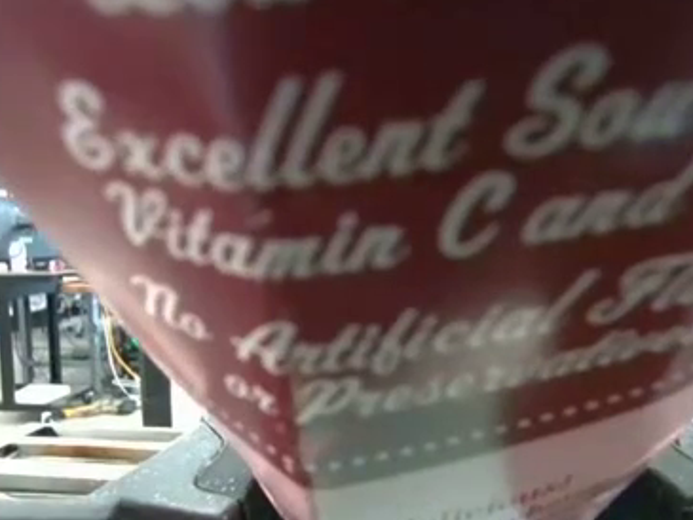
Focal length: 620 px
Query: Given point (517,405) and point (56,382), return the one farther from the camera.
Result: Point (56,382).
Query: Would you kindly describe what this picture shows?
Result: A red package with white script lettering fills most of the view close to the camera, with a cluttered workspace of tables and cables in the background.
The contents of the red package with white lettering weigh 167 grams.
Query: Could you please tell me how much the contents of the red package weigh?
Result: The contents of the red package weigh 167 grams.
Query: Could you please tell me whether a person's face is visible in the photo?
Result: No, there is no person's face visible in the photo.
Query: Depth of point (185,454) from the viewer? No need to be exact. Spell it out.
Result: Three inches.
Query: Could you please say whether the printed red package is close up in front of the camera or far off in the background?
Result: The printed red package is close up in front of the camera.
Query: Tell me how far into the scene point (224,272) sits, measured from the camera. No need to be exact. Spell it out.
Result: Two inches.
